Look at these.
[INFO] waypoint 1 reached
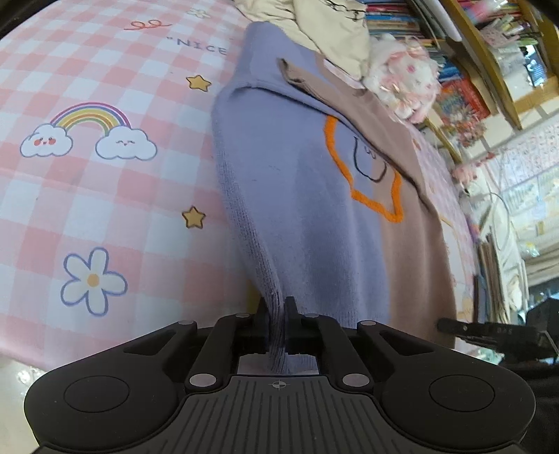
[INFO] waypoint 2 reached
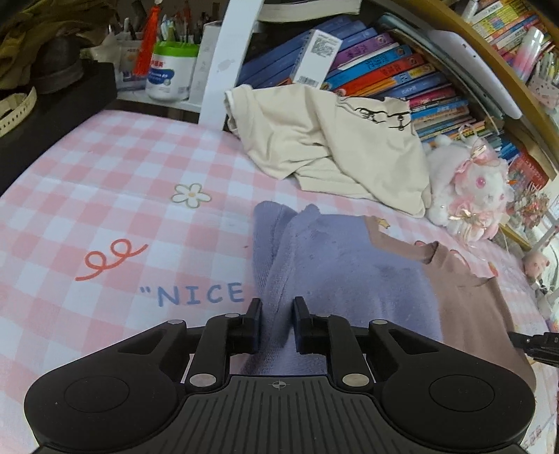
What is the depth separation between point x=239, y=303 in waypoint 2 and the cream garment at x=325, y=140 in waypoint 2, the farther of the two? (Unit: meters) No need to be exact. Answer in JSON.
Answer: {"value_m": 0.14}
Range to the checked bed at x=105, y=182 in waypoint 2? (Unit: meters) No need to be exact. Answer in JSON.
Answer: {"value_m": 0.21}
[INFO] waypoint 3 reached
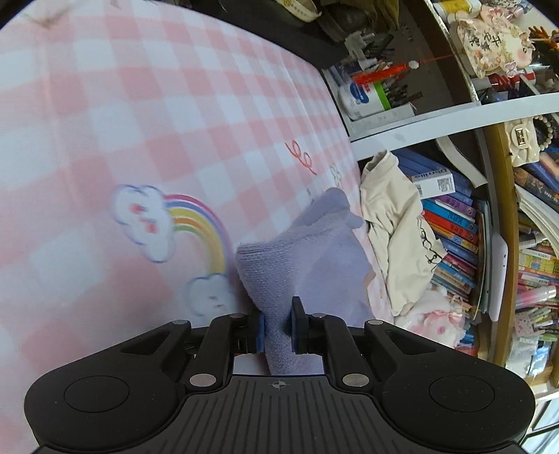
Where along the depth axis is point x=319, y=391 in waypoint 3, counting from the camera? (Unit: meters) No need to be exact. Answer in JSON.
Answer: {"value_m": 0.06}
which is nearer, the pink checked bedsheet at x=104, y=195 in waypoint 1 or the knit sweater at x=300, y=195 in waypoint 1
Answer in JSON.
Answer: {"value": "pink checked bedsheet"}
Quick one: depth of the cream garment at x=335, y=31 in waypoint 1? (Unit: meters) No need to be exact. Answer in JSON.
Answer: {"value_m": 0.38}
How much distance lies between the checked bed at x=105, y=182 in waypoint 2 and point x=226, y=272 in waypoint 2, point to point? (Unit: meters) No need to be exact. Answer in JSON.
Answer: {"value_m": 0.16}
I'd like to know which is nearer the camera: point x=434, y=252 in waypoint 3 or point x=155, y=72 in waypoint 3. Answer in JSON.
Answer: {"value": "point x=155, y=72 in waypoint 3"}
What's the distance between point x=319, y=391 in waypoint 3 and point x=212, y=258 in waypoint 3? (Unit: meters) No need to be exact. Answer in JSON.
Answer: {"value_m": 0.11}
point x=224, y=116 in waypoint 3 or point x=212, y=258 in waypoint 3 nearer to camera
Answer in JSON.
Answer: {"value": "point x=212, y=258 in waypoint 3"}
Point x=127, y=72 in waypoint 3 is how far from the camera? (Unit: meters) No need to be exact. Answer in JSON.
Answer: {"value_m": 0.11}
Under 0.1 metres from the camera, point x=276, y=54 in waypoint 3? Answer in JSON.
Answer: {"value": false}
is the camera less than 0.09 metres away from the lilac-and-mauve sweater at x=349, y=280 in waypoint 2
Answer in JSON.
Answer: {"value": false}
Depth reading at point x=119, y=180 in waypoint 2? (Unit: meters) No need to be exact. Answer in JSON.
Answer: {"value_m": 0.22}
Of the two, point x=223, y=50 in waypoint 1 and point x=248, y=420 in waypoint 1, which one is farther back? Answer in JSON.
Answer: {"value": "point x=223, y=50 in waypoint 1"}
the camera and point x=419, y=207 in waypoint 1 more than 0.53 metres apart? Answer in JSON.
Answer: {"value": false}
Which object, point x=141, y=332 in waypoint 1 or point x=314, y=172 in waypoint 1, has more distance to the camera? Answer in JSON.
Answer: {"value": "point x=314, y=172 in waypoint 1"}
